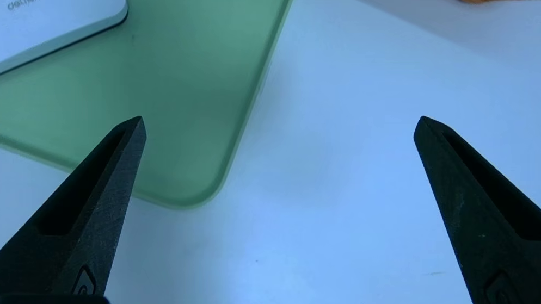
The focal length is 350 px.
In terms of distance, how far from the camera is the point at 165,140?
273mm

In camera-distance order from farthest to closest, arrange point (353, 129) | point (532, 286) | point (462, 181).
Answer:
point (353, 129), point (462, 181), point (532, 286)

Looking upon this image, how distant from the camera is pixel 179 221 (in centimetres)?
27.2

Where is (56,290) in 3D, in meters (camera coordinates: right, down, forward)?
(-0.038, 0.025, 0.061)

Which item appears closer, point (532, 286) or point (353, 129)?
point (532, 286)

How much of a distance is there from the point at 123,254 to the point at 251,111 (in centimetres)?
14.9

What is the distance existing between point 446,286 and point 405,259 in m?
0.043

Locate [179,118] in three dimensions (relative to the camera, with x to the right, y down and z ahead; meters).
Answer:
(-0.073, -0.027, 0.276)

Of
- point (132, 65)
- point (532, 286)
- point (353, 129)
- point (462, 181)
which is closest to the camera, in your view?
point (532, 286)

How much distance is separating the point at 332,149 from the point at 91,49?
21.0 cm

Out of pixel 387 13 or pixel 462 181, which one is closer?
pixel 462 181

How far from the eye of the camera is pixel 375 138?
12.00 inches

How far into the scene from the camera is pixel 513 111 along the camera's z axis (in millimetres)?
329

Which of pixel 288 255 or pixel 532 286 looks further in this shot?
pixel 288 255

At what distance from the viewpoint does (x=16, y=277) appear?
0.199 feet

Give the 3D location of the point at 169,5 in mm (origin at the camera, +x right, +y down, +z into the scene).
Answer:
(-82, -120, 279)

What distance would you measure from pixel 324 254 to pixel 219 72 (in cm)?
17.1

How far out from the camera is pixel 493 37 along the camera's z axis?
1.087 feet

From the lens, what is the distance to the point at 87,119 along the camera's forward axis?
0.864ft

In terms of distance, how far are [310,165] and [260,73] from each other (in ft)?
0.281

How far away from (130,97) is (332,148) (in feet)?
0.551

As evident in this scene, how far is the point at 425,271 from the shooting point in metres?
0.304

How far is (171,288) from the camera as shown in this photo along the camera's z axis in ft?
0.880
